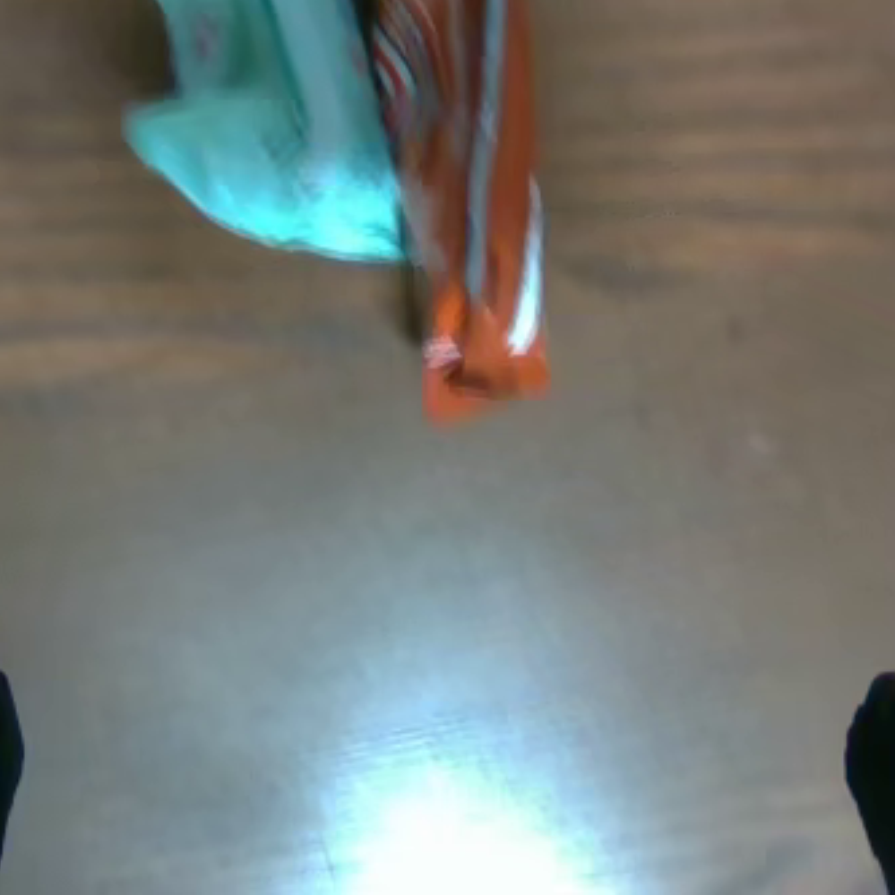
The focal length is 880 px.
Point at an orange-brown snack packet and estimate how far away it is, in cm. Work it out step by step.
Position in the image: (455, 12)
Edge pixels: (401, 175), (532, 166)
Size in pixels = √((532 − 401)² + (175 − 166)²) = 131 px
Actual size ≈ 3.4 cm
Distance from the camera = focal length × actual size / size in pixels = 880 × 3.4 / 131 = 22.8 cm
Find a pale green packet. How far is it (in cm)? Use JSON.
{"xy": [264, 141], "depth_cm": 20.1}
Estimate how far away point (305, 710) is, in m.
0.250
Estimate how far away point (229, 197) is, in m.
0.206
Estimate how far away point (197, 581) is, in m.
0.245
